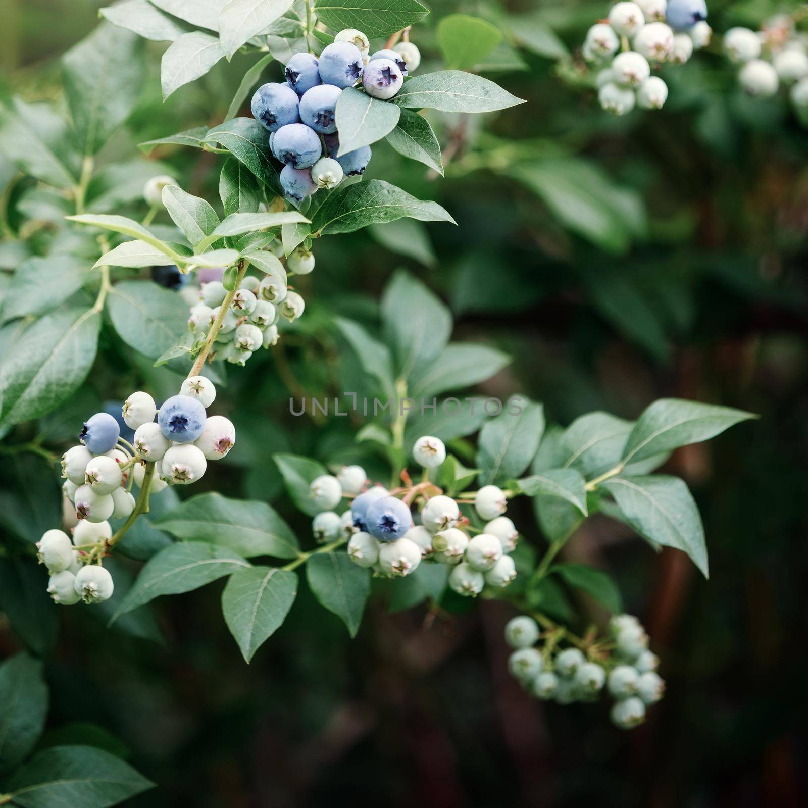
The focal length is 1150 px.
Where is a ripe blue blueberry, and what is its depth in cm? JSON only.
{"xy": [182, 418], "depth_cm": 30.1}
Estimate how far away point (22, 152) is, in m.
0.41
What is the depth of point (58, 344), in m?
0.35
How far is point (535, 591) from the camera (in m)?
0.39
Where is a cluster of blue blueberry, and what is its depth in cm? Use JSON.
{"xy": [117, 474], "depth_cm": 31.1}
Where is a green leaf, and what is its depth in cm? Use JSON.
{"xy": [232, 525], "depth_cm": 36.3}
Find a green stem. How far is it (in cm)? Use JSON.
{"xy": [314, 552], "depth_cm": 36.2}
